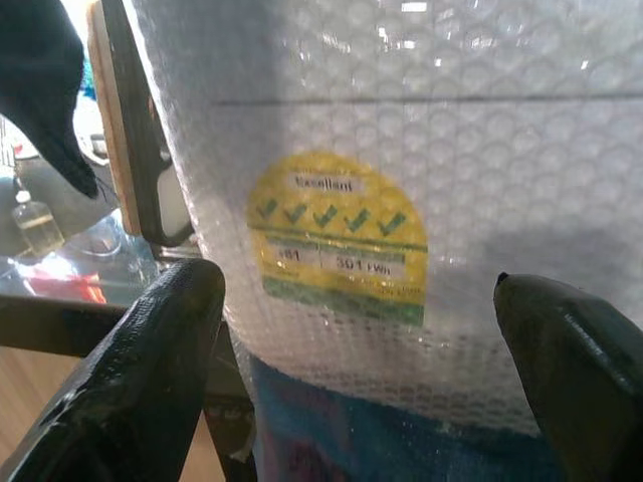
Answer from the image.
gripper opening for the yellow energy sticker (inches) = 3.0
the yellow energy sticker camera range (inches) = 6.5
